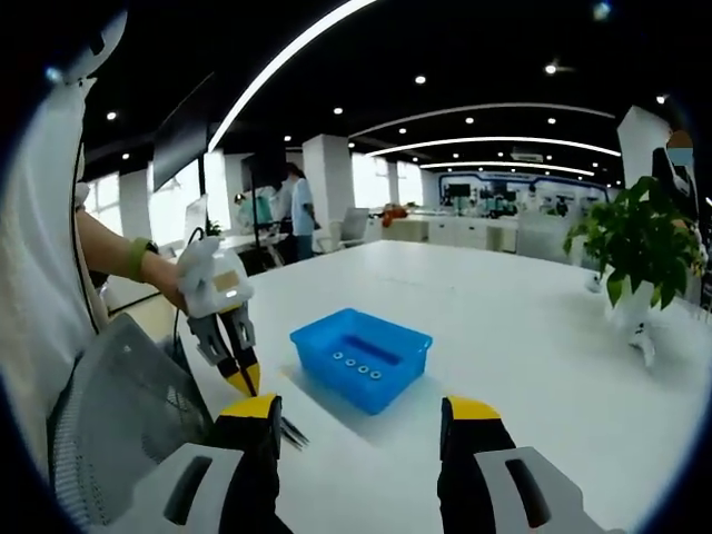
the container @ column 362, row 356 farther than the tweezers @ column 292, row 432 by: 13.0cm
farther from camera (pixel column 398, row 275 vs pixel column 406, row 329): pixel column 398, row 275
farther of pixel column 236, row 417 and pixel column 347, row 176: pixel column 347, row 176
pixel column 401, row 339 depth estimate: 32.2cm
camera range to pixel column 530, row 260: 80.7cm
